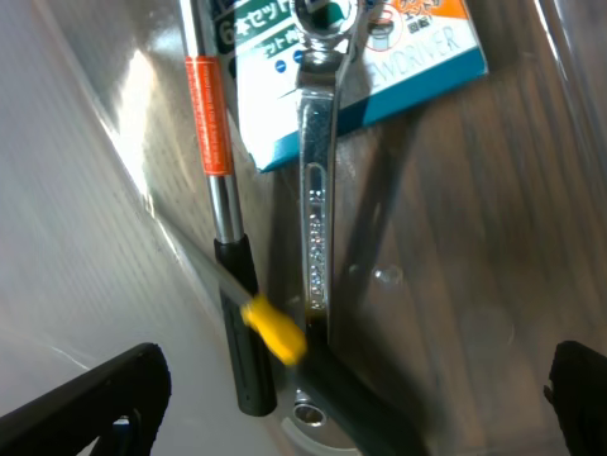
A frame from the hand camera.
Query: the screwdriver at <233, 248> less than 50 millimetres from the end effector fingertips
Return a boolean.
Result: false
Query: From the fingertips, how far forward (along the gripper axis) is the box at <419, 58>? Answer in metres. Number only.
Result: 0.051
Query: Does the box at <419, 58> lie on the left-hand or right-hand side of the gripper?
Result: right
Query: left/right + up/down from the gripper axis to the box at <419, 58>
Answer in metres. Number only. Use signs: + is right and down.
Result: 0.019, -0.066
